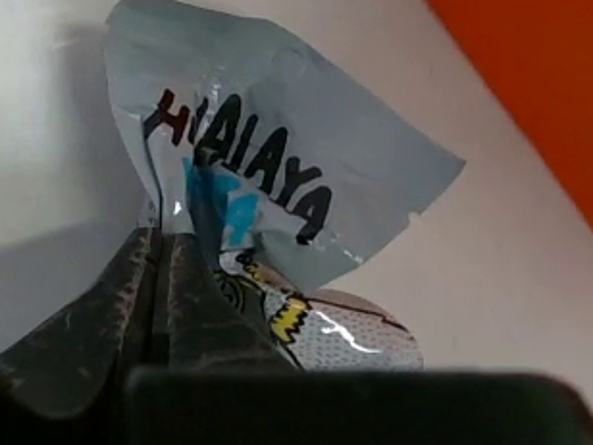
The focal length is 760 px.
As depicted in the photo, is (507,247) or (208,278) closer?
(208,278)

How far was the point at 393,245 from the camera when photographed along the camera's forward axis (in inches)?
8.40

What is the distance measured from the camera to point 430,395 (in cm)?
3.6

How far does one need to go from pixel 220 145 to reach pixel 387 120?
0.03 metres

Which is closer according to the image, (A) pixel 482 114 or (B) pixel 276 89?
(B) pixel 276 89

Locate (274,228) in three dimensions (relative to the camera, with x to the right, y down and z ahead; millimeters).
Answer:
(-5, 1, 155)

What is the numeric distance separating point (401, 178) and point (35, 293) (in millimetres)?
81

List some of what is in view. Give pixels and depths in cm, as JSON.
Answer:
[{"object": "silver-grey crinkled wrapper", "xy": [274, 149], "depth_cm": 15.5}]

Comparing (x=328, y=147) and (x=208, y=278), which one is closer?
(x=208, y=278)

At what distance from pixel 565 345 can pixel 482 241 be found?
5.1cm

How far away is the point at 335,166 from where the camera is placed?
0.513 feet

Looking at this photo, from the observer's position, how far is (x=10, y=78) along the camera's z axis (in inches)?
5.98

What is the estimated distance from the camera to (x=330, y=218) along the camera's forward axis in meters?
0.16

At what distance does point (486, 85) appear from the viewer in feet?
0.74

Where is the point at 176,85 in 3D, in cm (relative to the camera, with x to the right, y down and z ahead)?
(-2.4, -2.8, 15.0)

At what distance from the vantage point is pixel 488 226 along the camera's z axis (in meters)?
0.23

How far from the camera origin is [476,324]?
234 millimetres

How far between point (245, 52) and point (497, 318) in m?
0.13
